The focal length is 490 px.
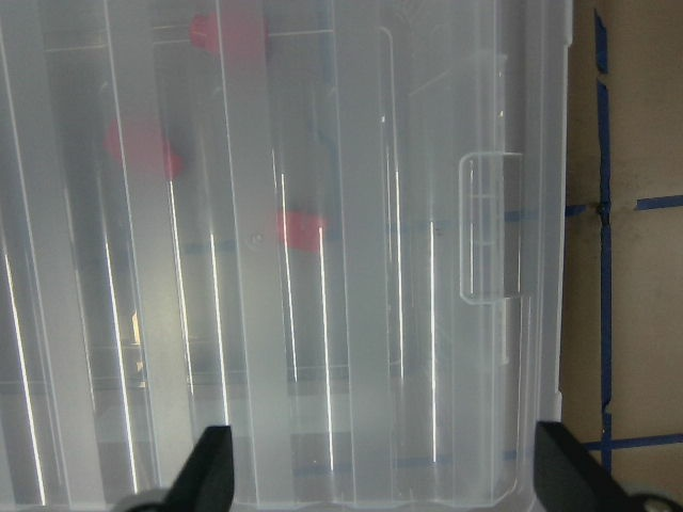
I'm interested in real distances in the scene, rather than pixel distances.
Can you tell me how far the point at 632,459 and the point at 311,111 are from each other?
459 millimetres

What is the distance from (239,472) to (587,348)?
0.336 metres

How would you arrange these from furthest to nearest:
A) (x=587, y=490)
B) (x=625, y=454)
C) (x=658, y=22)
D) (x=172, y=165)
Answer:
(x=625, y=454) > (x=658, y=22) > (x=172, y=165) > (x=587, y=490)

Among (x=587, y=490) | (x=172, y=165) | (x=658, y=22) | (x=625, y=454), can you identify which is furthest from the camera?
(x=625, y=454)

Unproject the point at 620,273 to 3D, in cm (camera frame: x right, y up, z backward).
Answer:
(25.6, -2.0, -46.2)

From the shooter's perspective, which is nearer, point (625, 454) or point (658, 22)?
point (658, 22)

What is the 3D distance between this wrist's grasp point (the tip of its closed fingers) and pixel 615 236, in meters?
0.387

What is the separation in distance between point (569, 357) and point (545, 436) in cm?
37.7

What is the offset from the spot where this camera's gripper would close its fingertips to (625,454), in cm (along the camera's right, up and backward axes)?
(26.7, -14.3, -33.1)

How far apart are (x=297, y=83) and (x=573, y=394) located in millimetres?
386

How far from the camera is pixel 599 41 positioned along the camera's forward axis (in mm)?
429

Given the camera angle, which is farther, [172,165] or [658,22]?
[658,22]

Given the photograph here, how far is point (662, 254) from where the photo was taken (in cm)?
45.9

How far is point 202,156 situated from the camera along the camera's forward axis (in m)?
0.365

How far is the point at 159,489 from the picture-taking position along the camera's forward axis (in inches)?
14.52

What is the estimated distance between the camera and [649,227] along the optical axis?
1.492 ft

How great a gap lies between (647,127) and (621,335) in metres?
0.194

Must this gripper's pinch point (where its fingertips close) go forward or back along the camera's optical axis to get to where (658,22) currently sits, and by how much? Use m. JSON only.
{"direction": "forward", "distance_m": 0.267}

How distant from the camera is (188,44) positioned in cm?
35.1

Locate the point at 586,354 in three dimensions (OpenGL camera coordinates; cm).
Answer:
(23.0, -9.8, -47.4)

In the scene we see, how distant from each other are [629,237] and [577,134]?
0.352ft

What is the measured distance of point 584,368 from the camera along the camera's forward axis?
47.7 centimetres

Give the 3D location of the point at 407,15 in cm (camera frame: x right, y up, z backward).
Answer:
(4.2, 16.9, -35.0)

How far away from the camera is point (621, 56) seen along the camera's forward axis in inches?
16.98

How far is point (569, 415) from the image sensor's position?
1.589 feet

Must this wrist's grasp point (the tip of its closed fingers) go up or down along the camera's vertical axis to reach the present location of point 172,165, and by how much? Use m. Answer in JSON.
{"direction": "up", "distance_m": 0.124}
